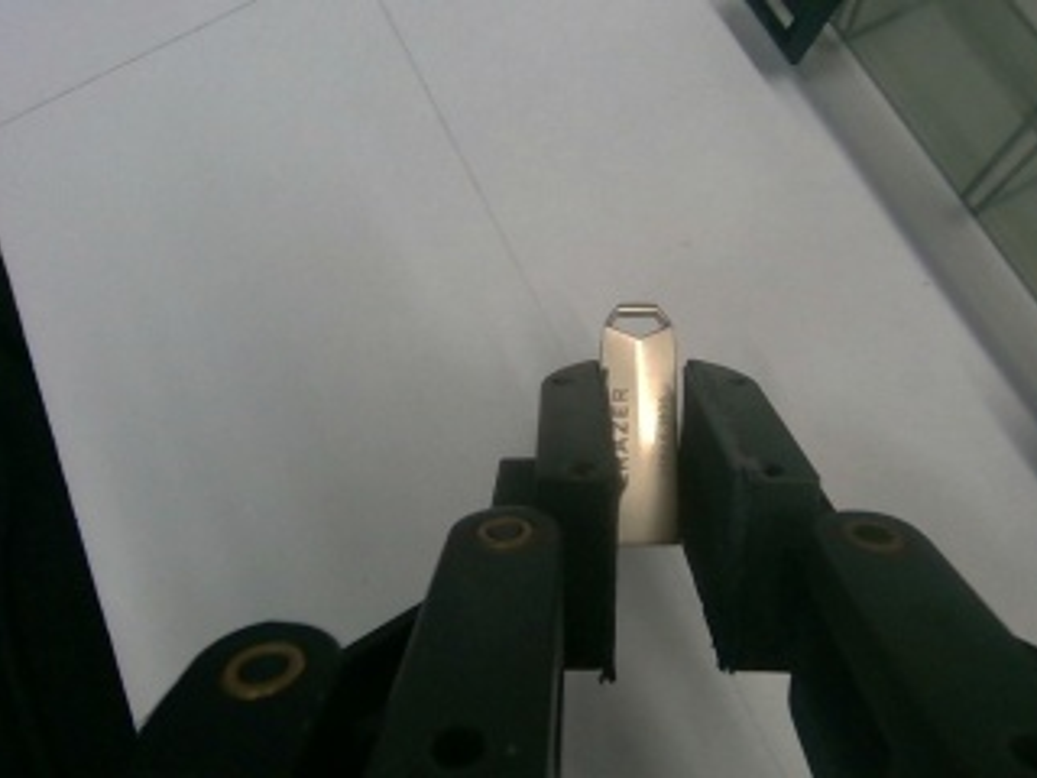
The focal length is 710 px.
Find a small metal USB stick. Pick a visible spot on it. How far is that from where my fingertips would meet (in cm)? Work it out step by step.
Where the fingertips would meet: pixel (634, 429), depth ≈ 11.2 cm
Small metal USB stick: pixel (643, 426), depth ≈ 9.2 cm
Ahead = object depth - fingertip depth = 9.2 - 11.2 = -2.0 cm
Right of the fingertips ≈ 0.0 cm
Down from the fingertips ≈ -0.2 cm
Total distance = √(ahead² + right² + down²) = √((-2.0)² + 0.0² + (-0.2)²) = 2.0 cm
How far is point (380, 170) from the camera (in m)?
0.161
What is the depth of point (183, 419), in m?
0.152
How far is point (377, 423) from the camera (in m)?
0.148
